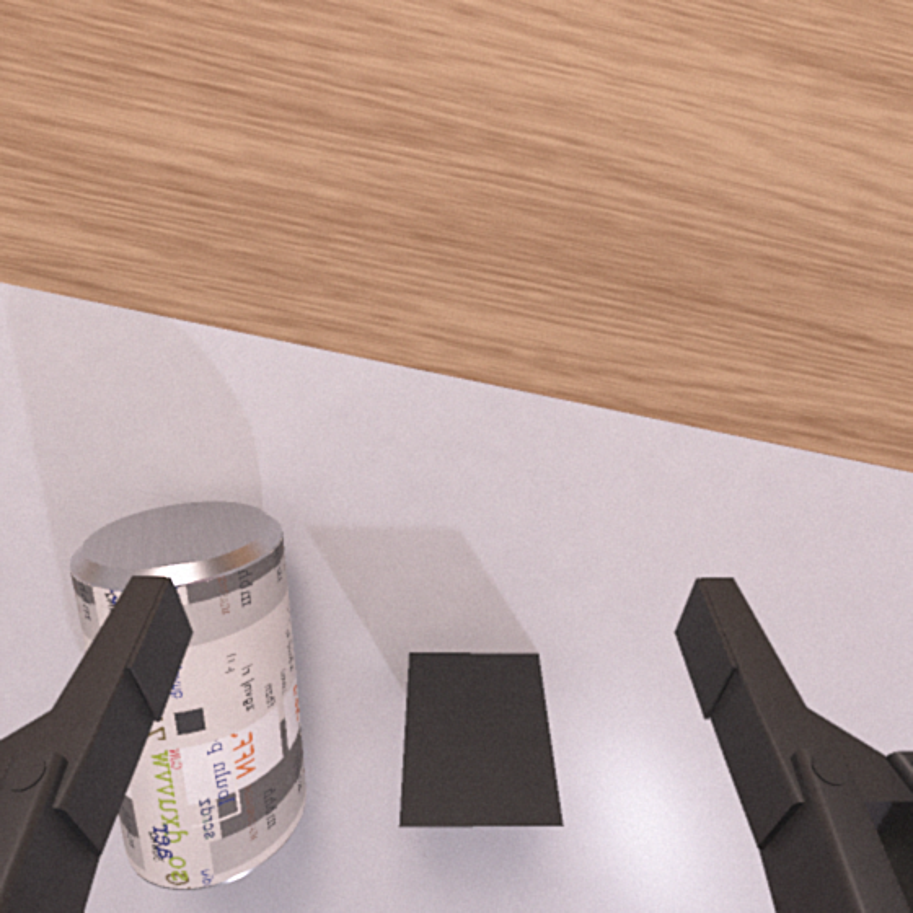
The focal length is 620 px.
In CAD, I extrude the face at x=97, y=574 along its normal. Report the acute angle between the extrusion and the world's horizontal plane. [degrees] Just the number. 39
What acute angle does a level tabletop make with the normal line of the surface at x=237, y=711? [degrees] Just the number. 50
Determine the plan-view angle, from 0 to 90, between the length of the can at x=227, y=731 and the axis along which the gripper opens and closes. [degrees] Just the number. 89
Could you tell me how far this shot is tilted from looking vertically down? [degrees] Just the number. 16
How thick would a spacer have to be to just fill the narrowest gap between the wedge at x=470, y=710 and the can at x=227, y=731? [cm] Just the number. 4
